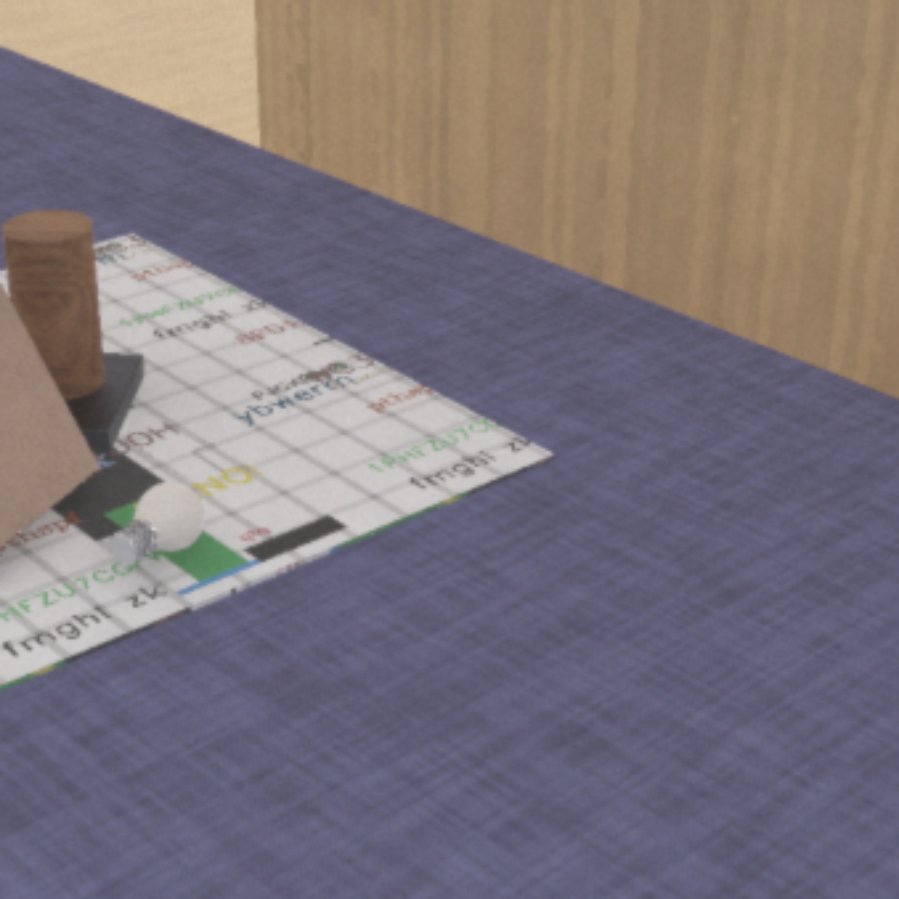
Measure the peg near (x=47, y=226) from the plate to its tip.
roughly 65 mm
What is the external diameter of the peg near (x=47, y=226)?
roughly 34 mm
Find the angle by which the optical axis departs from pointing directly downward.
roughly 62 degrees
